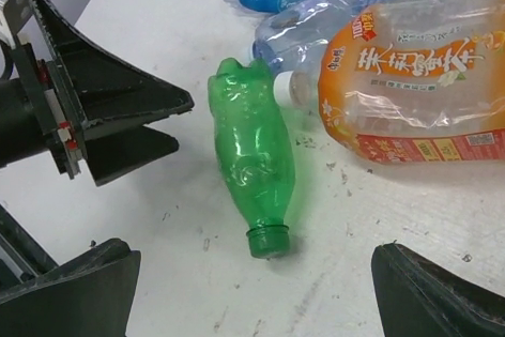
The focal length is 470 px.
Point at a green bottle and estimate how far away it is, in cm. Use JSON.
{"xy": [255, 156], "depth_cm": 35.2}
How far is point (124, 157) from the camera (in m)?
0.403
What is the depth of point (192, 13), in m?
0.534
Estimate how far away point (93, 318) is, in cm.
11.3
